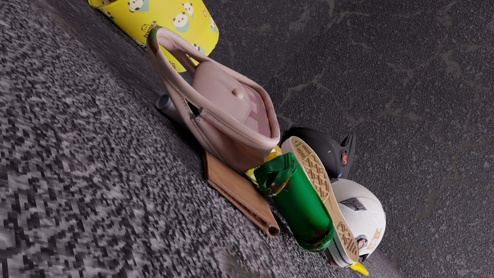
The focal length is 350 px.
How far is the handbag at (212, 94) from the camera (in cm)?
53.5
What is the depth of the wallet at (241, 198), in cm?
45.2
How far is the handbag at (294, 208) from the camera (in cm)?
51.1
